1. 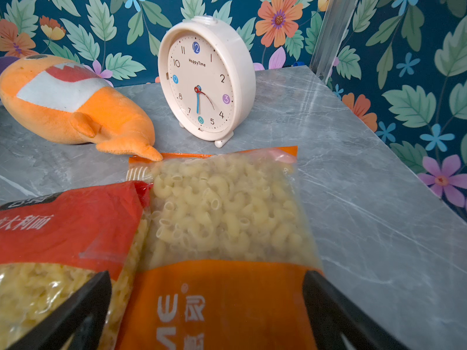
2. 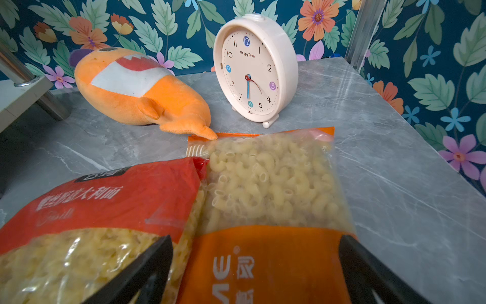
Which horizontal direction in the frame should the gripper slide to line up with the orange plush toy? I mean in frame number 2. left
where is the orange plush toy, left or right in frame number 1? left
